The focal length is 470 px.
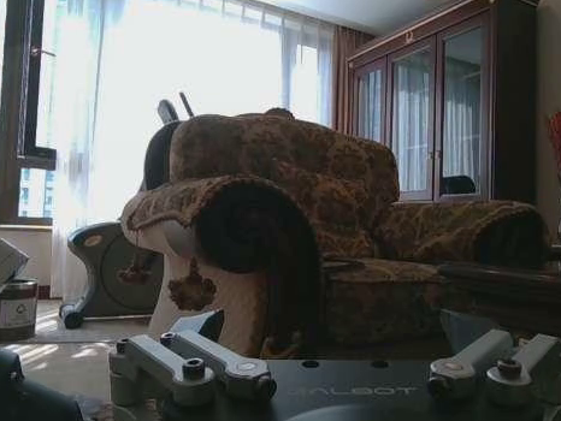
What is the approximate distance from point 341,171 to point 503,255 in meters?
0.690

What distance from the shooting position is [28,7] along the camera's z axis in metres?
3.170

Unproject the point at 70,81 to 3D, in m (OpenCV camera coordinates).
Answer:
(-1.379, -0.854, 3.178)

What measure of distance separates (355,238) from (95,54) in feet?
8.099

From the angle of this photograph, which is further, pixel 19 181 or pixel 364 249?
pixel 19 181

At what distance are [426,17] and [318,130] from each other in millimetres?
1785

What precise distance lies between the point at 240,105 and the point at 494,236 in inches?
103.27

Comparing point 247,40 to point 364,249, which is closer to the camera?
point 364,249

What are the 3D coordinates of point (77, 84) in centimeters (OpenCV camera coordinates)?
(-133.8, -83.5, 319.4)

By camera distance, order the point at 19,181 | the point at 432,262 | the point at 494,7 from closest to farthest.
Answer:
1. the point at 432,262
2. the point at 494,7
3. the point at 19,181

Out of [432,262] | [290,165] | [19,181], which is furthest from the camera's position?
[19,181]

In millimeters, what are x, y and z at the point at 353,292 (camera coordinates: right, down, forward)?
(173, 194, 1100)

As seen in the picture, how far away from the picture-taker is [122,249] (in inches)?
103.41

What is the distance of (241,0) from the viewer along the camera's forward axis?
11.979ft

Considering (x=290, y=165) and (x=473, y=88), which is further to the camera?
(x=473, y=88)

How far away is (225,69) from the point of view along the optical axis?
11.905ft

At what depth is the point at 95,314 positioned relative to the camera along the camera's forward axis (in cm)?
256.6

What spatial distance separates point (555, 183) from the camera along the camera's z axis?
264.4 cm

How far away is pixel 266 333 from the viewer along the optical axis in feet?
3.443

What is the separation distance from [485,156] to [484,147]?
0.058 m

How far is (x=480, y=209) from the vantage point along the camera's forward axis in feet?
4.775

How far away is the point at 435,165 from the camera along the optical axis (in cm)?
300.3

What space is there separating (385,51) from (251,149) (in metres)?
2.281
